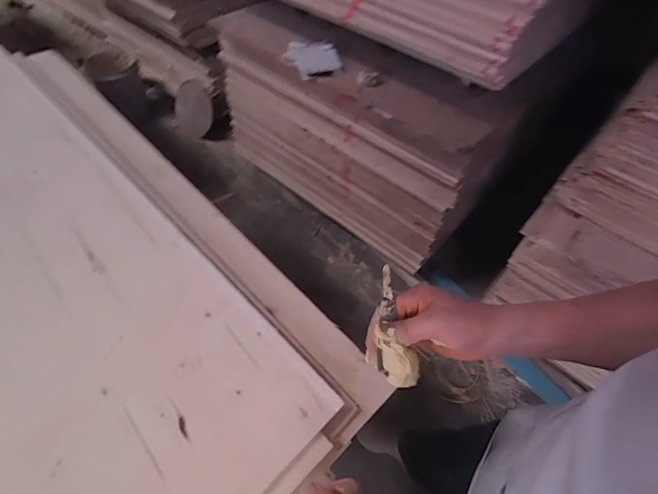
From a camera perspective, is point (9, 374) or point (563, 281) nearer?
point (9, 374)

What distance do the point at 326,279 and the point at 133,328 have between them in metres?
1.25

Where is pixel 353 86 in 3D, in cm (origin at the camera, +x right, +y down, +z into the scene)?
(7.9, -52.5, 116.7)

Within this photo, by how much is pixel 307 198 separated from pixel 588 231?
4.065 ft

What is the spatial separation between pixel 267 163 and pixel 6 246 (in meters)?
1.50

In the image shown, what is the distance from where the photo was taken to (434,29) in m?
0.89

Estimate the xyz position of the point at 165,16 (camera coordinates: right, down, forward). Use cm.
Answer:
(-84.3, -118.4, 183.3)

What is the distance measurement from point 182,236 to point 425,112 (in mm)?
923

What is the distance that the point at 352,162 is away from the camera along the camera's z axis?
1434 mm

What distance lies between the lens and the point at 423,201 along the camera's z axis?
4.356 ft

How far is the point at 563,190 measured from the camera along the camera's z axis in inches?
36.97

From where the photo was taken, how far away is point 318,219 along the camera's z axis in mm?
1997

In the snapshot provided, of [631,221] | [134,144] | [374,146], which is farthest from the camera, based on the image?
[374,146]

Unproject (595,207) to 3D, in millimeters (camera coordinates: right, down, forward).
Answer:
(679, -101, 909)

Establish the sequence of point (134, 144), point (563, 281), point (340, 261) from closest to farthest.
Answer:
point (134, 144), point (563, 281), point (340, 261)

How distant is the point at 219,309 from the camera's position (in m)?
0.47

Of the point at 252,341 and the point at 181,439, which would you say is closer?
the point at 181,439

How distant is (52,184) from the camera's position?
1.970 ft

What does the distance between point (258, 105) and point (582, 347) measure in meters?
1.66

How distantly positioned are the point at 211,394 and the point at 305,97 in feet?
4.16

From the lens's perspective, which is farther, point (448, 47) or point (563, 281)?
point (563, 281)

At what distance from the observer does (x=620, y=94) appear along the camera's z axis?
156.7 centimetres

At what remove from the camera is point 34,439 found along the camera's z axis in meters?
0.38
